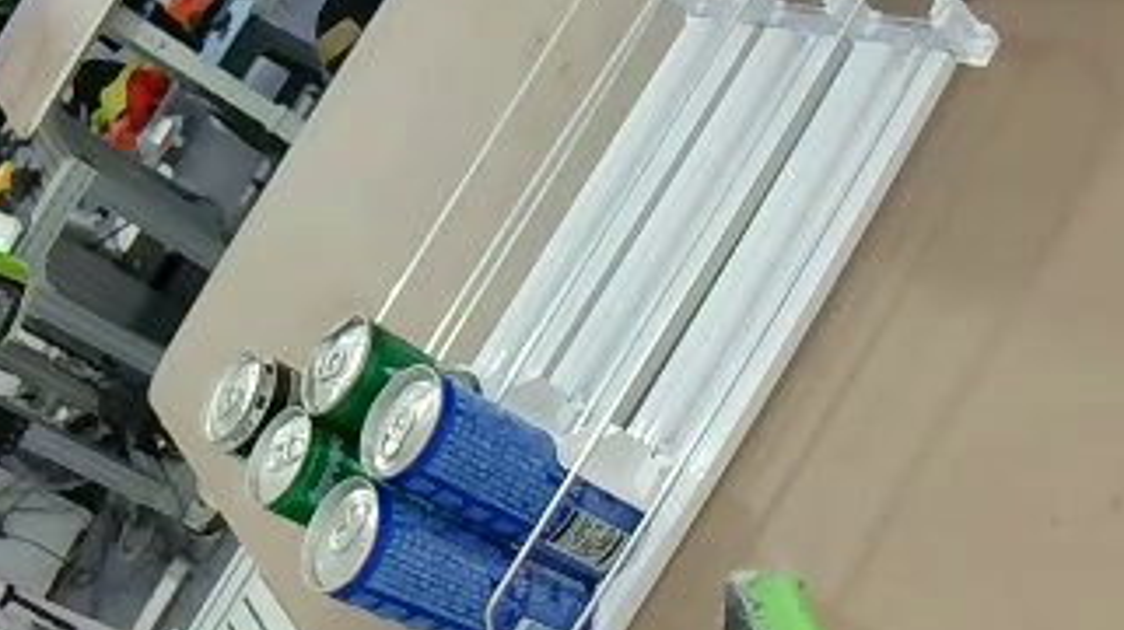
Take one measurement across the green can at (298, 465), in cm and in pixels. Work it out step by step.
Physical span ≈ 4.9 cm
Endpoints: (261, 503), (333, 431)
Span in the image = √((333 − 261)² + (503 − 431)²) = 102 px
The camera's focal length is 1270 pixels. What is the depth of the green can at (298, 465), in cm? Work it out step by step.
Distance = focal length × physical span ÷ span in the image = 1270 × 4.9 ÷ 102 = 61.0 cm
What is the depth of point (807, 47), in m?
0.661
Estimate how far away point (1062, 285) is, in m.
0.479
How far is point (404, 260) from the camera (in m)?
0.903
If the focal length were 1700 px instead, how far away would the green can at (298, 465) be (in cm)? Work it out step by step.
Distance = focal length × physical span ÷ span in the image = 1700 × 4.9 ÷ 102 = 81.7 cm
